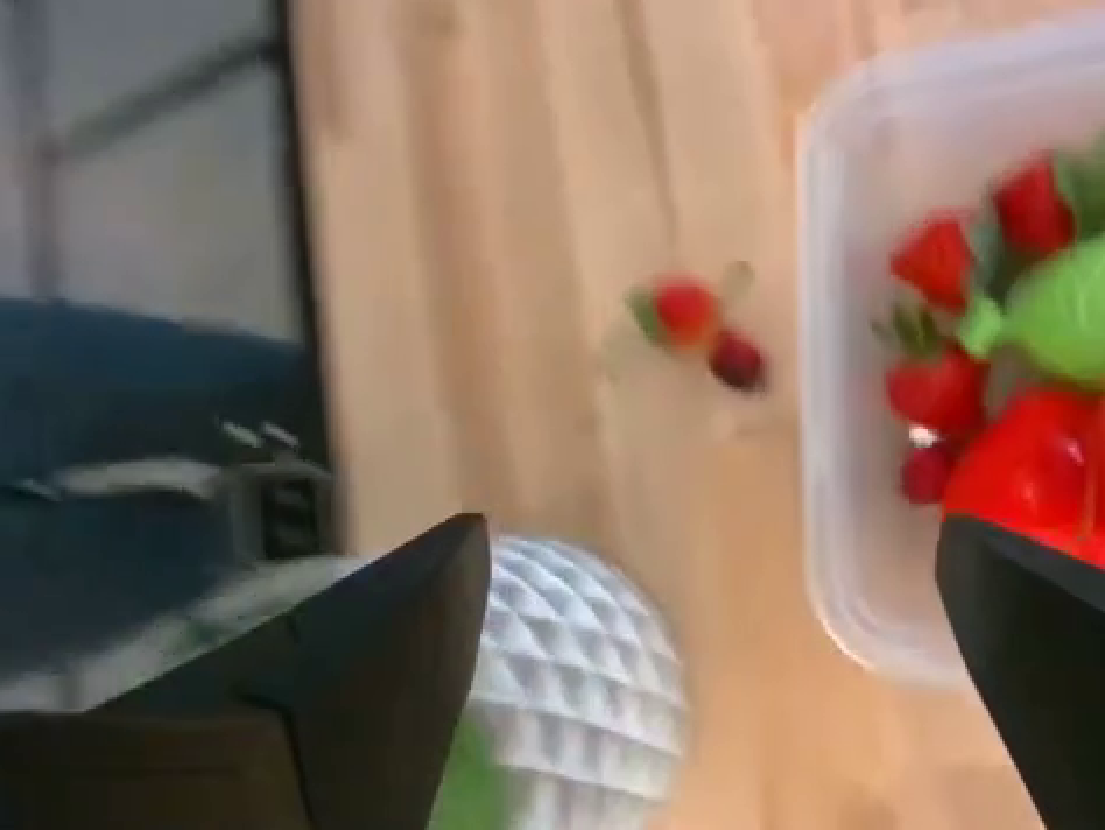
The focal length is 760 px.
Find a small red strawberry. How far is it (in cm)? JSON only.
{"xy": [1036, 220], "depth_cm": 23.3}
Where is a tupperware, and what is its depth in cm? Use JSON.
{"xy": [942, 113], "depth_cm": 27.4}
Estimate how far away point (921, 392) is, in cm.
24.0
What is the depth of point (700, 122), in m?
0.310
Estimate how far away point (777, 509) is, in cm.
28.7
